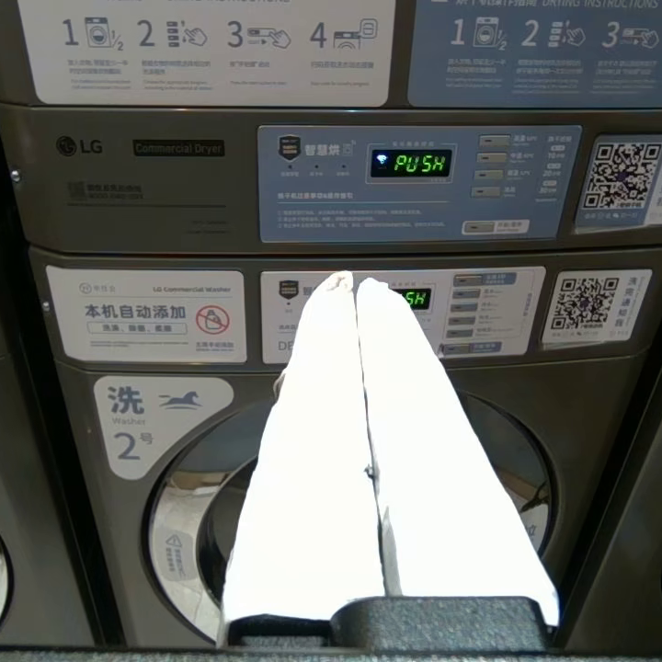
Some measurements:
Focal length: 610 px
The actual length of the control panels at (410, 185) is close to 28 centimetres.
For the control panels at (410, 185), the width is 10 centimetres.
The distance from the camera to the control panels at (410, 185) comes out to 53 centimetres.
